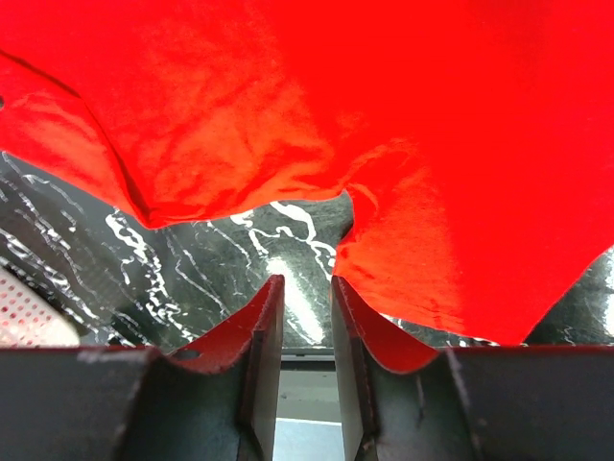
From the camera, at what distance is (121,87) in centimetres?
24.5

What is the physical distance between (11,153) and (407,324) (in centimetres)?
36.4

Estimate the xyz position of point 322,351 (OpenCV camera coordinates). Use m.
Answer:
(0.013, 0.123, 0.398)

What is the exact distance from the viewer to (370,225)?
26.2 cm

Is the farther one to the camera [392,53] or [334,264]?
[334,264]

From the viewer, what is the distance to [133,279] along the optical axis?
39.4 centimetres

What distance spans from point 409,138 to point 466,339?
7.87 inches

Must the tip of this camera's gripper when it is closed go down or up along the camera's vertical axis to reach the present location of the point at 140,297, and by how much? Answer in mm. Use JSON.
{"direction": "down", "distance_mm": 50}

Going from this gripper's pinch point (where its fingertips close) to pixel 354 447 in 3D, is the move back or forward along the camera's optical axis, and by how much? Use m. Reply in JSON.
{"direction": "back", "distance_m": 0.065}

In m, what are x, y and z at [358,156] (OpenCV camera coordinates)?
(0.029, -0.048, 0.232)

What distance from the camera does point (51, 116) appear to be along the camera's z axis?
271 millimetres

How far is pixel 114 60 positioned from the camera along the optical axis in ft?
0.767

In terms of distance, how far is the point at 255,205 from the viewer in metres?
0.279

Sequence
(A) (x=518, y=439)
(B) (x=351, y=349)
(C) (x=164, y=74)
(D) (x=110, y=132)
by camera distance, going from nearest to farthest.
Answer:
(A) (x=518, y=439) → (B) (x=351, y=349) → (C) (x=164, y=74) → (D) (x=110, y=132)

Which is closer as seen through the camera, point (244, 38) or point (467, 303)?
point (244, 38)

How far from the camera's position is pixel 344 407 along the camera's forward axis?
0.351 ft

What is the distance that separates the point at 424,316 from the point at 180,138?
237 mm

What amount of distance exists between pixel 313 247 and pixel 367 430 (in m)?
0.239

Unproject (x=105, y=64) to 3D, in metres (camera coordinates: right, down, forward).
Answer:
(-0.131, -0.108, 0.237)

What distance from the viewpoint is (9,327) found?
41.6cm

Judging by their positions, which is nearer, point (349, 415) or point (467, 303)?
point (349, 415)

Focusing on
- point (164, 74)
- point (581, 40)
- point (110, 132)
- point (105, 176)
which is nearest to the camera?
point (581, 40)

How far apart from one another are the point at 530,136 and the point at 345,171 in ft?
0.344

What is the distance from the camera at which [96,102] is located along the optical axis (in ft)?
0.841

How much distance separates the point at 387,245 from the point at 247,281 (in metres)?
0.142

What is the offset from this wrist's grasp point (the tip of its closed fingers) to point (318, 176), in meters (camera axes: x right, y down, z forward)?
(0.007, -0.058, 0.098)

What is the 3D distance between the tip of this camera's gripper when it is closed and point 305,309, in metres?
0.214
